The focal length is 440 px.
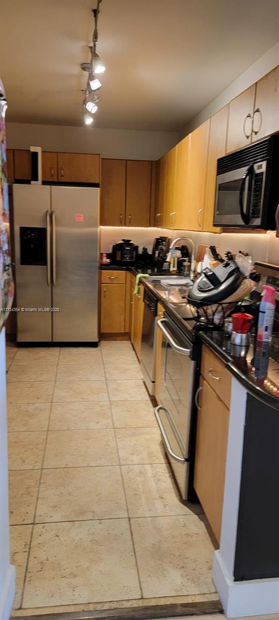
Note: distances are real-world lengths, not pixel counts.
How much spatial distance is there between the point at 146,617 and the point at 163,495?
75 cm

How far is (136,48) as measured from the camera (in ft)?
9.62

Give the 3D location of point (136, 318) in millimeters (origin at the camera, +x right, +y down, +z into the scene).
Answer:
(-35, 82, 4520)

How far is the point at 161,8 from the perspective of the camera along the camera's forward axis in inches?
94.1

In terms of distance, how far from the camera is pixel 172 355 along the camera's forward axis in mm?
2439

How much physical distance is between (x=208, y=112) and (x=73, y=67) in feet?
4.76

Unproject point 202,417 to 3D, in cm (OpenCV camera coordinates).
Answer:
(28, 49, 198)

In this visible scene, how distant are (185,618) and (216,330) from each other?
111cm

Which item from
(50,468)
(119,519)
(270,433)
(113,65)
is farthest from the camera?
(113,65)

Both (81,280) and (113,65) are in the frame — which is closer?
(113,65)

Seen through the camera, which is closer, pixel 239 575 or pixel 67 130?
pixel 239 575

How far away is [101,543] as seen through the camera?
1.92 metres

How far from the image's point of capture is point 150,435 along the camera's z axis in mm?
2924

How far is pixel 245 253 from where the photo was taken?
296 centimetres

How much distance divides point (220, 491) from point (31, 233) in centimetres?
364

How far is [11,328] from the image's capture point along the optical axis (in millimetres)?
5078

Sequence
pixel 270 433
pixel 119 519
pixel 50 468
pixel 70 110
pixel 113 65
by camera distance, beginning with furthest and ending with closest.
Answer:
pixel 70 110 → pixel 113 65 → pixel 50 468 → pixel 119 519 → pixel 270 433

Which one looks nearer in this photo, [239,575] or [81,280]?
[239,575]

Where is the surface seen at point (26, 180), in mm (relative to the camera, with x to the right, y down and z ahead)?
(-1279, -1472, 4973)

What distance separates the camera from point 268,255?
266 cm

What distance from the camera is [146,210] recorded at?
544cm

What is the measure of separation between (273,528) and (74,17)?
9.15 ft

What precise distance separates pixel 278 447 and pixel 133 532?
2.93ft
